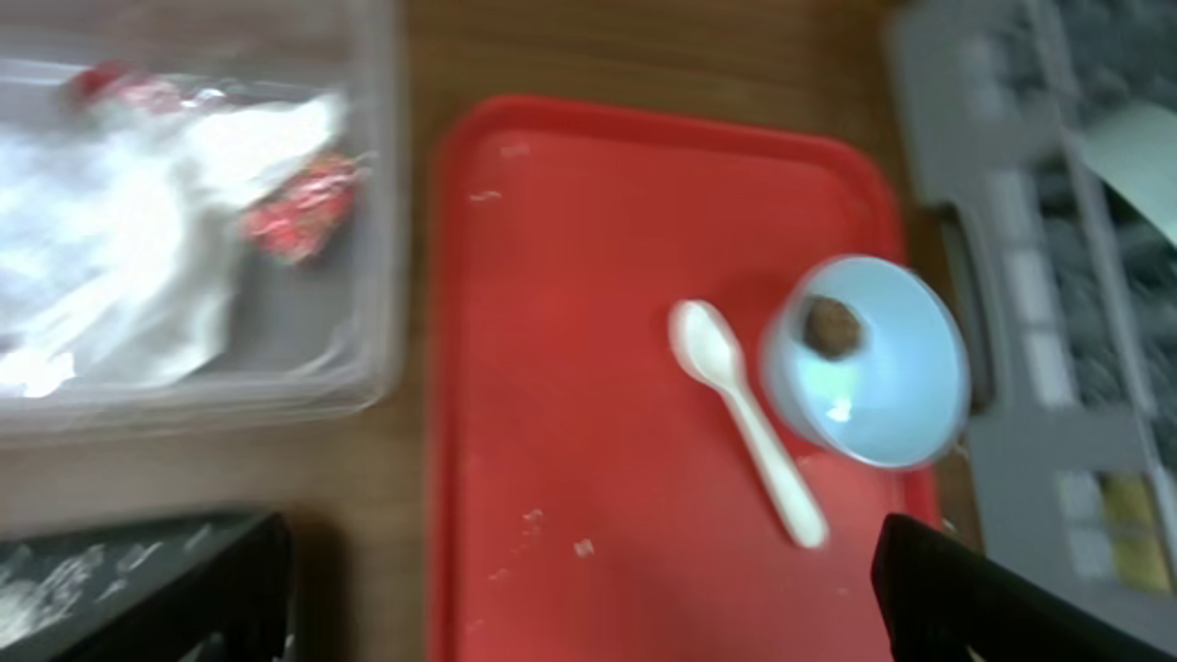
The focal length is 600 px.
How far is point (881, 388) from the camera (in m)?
0.38
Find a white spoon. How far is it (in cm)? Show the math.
Position in the image: (705, 342)
Endpoints: (679, 302), (818, 545)
Size in the image = √((818 - 679)² + (545 - 302)²) = 280 px
True size ≈ 16.2 cm
Depth = focal length · true size / size in the image = 600 · 16.2 / 280 = 34.7 cm
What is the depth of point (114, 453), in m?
0.27
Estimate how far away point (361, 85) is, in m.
0.33
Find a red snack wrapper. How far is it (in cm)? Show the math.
Position in the image: (291, 223)
Endpoints: (263, 249), (359, 171)
Size in the image = √((359 - 263)² + (249 - 171)²) = 124 px
True size ≈ 6.0 cm
Depth = focal length · true size / size in the image = 600 · 6.0 / 124 = 29.0 cm
